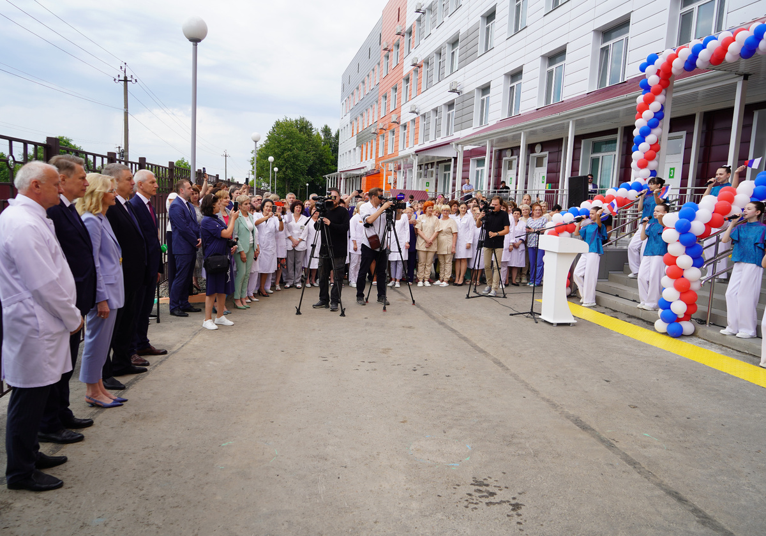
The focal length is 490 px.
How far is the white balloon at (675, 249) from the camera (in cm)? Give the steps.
Opposite edges: (667, 248), (685, 248)
Actual size ≈ 26.8 cm
Apparent size = 685 − 667 = 18 px
Depth = focal length × actual size ÷ apparent size = 490 × 26.8 ÷ 18 = 729.6 cm
